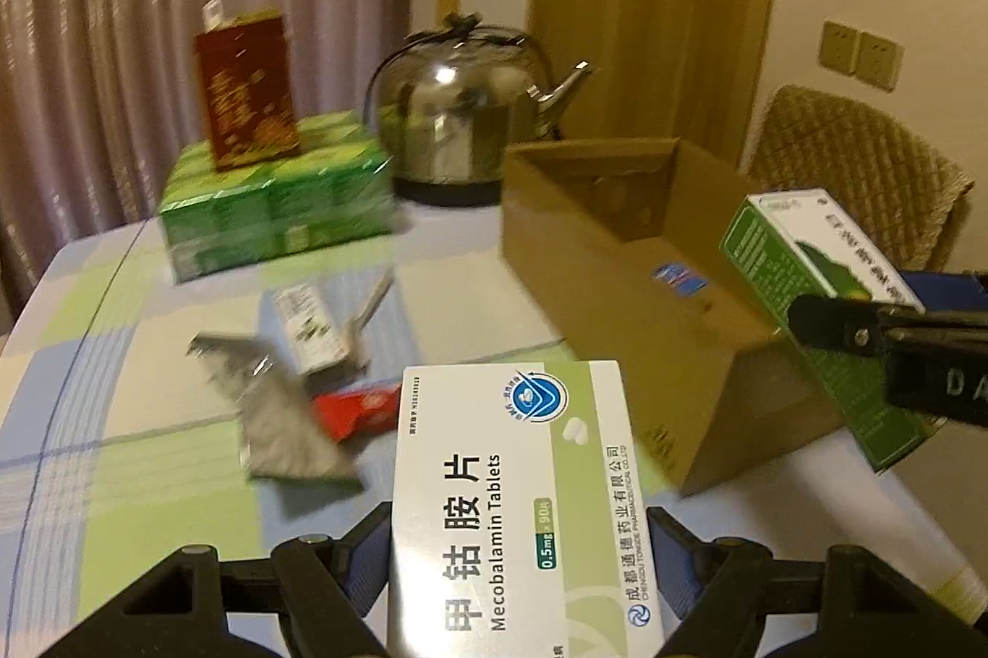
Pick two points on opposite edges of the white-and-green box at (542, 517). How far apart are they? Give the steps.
Real size ≈ 6.8 cm
Opposite edges: (392, 515), (646, 520)
Size in pixels = sqrt((646 - 392)^2 + (520 - 515)^2) = 254 px
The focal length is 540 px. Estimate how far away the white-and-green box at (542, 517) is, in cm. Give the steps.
Distance from the camera = focal length * real size / size in pixels = 540 * 6.8 / 254 = 14.5 cm
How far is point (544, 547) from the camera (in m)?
0.134
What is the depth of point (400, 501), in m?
0.141
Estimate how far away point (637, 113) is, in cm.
85.3
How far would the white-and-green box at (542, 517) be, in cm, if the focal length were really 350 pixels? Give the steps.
Distance from the camera = focal length * real size / size in pixels = 350 * 6.8 / 254 = 9.4 cm
